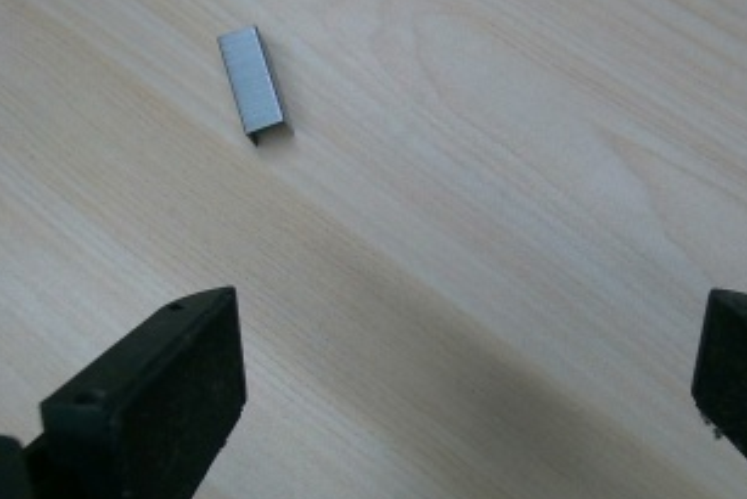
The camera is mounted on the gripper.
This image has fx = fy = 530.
(1) Tell me the width of the strip in the real world. Tell me briefly.
Solution: Close to 13 mm.
(2) Compute the depth of the strip in camera coordinates. Tell me briefly.
Solution: Approximately 157 mm.
